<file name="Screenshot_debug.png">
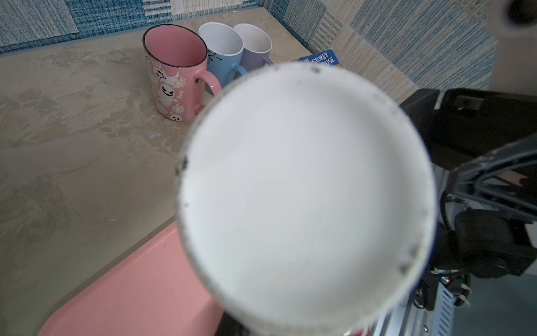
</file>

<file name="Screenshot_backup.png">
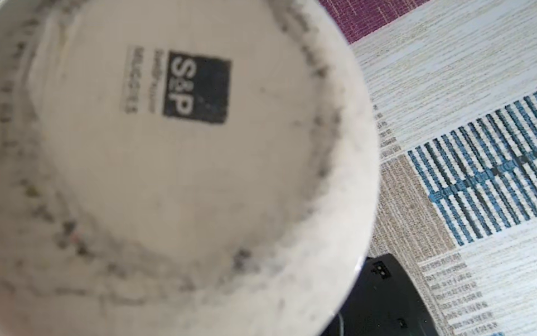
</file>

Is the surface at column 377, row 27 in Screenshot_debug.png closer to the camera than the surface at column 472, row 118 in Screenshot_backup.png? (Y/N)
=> Y
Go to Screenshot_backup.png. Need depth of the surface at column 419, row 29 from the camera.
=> 73.1 cm
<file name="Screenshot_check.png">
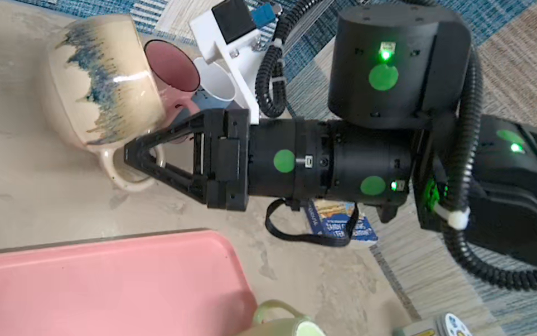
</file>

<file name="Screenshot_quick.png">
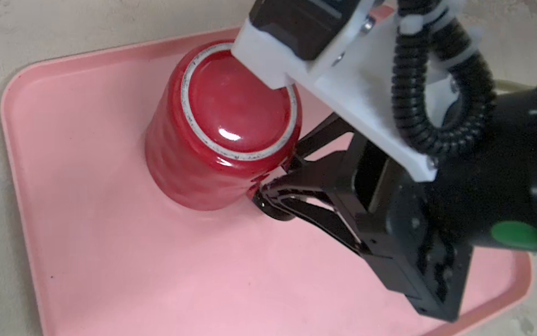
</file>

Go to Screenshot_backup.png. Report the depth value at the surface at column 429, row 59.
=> 72.6 cm
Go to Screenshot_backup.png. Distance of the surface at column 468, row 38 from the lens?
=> 72.3 cm
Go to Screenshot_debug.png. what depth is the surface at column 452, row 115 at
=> 17.8 cm
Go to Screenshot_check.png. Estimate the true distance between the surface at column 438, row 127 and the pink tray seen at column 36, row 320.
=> 34.7 cm
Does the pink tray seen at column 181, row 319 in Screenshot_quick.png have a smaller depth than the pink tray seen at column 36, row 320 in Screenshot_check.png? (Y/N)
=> Y
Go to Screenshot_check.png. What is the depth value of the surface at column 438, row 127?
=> 25.8 cm
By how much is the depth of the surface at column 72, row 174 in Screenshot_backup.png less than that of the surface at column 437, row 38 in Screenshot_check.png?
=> 18.7 cm
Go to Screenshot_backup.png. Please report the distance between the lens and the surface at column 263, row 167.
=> 5.7 cm
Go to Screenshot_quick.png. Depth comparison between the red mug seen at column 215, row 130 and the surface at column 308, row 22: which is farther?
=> the red mug seen at column 215, row 130
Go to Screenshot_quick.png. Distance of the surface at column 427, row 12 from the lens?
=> 13.0 cm
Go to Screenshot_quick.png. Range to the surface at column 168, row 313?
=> 24.9 cm
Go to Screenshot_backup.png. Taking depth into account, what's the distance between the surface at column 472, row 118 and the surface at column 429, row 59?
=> 11.3 cm
